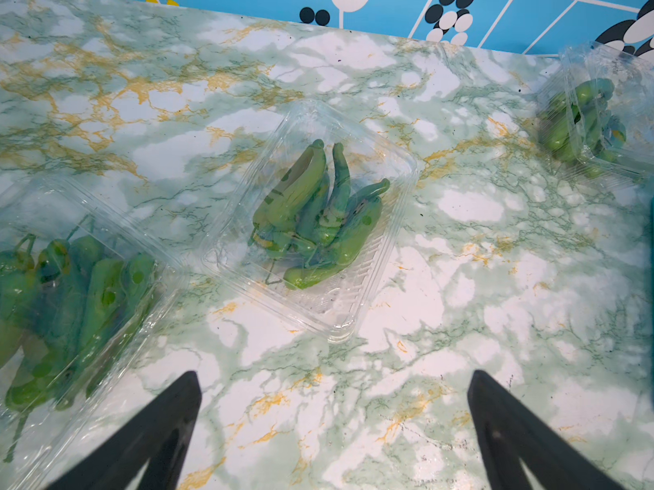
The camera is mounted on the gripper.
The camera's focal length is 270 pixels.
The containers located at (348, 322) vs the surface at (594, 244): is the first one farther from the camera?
no
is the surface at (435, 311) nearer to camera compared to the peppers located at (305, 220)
no
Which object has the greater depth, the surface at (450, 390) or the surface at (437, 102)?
My answer is the surface at (437, 102).
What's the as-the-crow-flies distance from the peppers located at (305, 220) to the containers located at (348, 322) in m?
Approximately 0.103 m.
